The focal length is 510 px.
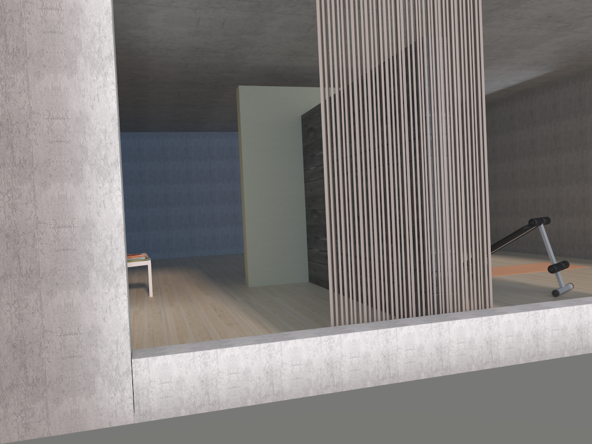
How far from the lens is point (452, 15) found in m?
3.17

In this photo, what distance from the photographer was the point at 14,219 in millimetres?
2313

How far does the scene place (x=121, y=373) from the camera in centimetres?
245

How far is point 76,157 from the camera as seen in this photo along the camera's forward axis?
2383 mm

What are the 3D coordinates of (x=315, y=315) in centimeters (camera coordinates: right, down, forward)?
(17, 83, 452)

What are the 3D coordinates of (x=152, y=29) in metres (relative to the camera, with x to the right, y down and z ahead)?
(-1.40, -1.88, 5.00)

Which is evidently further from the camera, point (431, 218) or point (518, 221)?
point (518, 221)

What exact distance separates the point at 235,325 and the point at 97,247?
207 centimetres

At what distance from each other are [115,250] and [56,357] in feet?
1.83

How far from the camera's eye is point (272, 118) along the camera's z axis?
6488 millimetres

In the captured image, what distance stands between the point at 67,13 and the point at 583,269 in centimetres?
652

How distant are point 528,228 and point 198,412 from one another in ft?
12.7

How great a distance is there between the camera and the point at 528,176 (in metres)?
8.71

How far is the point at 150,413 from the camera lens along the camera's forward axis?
2494 mm

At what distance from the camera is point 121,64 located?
6.10 meters

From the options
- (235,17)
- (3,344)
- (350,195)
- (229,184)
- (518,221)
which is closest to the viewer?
(3,344)

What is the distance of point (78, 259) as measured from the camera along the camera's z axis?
2.39 metres

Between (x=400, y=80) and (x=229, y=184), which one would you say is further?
(x=229, y=184)

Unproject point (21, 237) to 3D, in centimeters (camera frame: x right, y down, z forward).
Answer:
(-124, 7, 232)

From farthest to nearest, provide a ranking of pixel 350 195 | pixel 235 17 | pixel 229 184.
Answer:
pixel 229 184 > pixel 235 17 > pixel 350 195

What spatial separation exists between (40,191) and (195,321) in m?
2.43

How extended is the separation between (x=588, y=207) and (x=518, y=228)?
5.05 ft

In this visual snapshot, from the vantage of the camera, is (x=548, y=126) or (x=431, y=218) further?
(x=548, y=126)
